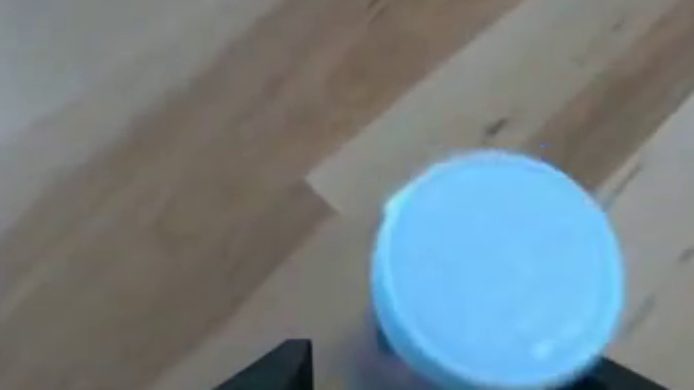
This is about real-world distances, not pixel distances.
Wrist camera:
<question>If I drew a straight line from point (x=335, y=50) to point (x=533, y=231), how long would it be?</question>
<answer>~3.4 inches</answer>
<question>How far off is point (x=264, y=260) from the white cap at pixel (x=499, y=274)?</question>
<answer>About 2.5 inches apart.</answer>
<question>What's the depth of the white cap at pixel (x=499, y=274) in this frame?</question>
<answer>Maybe 2.6 inches.</answer>
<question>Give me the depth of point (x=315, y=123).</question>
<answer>It's about 5.4 inches away.</answer>
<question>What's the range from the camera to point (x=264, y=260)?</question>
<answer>Maybe 4.8 inches.</answer>
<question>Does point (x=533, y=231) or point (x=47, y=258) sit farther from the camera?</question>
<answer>Point (x=47, y=258) is deeper.</answer>
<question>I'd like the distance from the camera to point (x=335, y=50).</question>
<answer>Roughly 5.7 inches from the viewpoint.</answer>
